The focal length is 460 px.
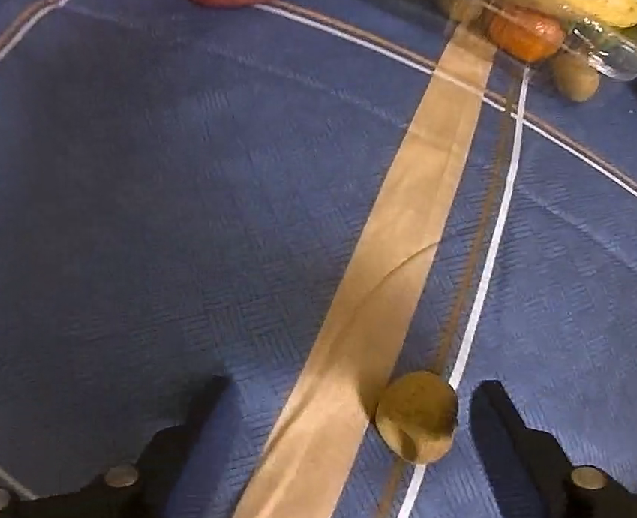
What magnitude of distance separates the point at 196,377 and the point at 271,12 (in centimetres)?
16.8

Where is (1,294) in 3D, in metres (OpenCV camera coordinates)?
(-0.104, 0.011, 0.124)

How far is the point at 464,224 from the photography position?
161 millimetres

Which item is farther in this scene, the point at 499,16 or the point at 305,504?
the point at 499,16

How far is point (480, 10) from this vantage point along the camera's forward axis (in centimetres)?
20.3

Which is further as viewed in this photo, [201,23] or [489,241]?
[201,23]

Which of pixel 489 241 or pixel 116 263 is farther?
pixel 489 241

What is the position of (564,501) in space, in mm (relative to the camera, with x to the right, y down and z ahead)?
(44, 44, 66)

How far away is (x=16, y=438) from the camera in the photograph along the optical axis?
0.11 m

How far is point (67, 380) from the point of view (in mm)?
118

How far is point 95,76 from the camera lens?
0.17 metres

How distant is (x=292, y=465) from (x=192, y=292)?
0.06m

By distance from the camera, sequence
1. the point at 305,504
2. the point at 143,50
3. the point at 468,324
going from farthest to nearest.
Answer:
the point at 143,50 → the point at 468,324 → the point at 305,504

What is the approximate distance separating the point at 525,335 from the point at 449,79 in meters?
0.12

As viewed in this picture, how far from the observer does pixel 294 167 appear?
16.0 cm

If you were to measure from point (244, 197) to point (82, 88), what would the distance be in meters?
0.09

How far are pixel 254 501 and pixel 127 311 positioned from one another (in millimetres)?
66

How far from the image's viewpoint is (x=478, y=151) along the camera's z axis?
17.8cm

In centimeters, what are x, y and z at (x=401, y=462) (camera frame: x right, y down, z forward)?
(2.4, 6.0, 12.4)

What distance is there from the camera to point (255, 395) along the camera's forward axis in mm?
126

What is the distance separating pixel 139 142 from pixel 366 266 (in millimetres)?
93

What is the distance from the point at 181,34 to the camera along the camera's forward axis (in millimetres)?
182

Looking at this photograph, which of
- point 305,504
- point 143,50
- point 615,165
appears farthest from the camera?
point 615,165
